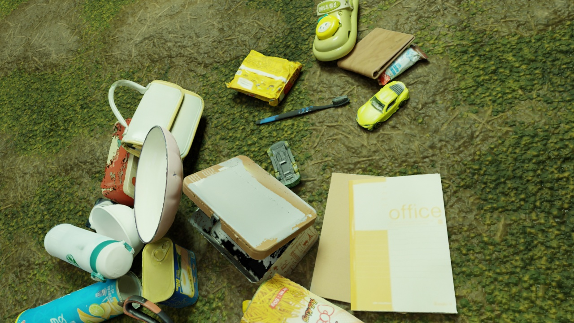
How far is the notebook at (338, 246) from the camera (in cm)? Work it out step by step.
Opposite edges: (359, 174), (334, 300)
Physical size across the view ≈ 20.1 cm
Size in pixels = √((359 - 334)² + (300 - 174)²) = 128 px
Focal length ≈ 410 px
Distance = focal length × physical size / size in pixels = 410 × 20.1 / 128 = 64.4 cm
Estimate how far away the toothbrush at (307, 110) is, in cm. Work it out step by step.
Opposite edges: (258, 124), (349, 98)
Physical size across the view ≈ 18.0 cm
Size in pixels = √((349 - 258)² + (124 - 98)²) = 95 px
Distance = focal length × physical size / size in pixels = 410 × 18.0 / 95 = 77.7 cm
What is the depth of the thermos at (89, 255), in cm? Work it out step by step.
Opposite edges: (44, 240), (131, 267)
Physical size across the view ≈ 16.2 cm
Size in pixels = √((131 - 44)² + (267 - 240)²) = 91 px
Distance = focal length × physical size / size in pixels = 410 × 16.2 / 91 = 73.0 cm
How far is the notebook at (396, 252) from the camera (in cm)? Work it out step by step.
Opposite edges: (403, 176), (403, 312)
Physical size across the view ≈ 20.4 cm
Size in pixels = 312 - 176 = 136 px
Distance = focal length × physical size / size in pixels = 410 × 20.4 / 136 = 61.5 cm
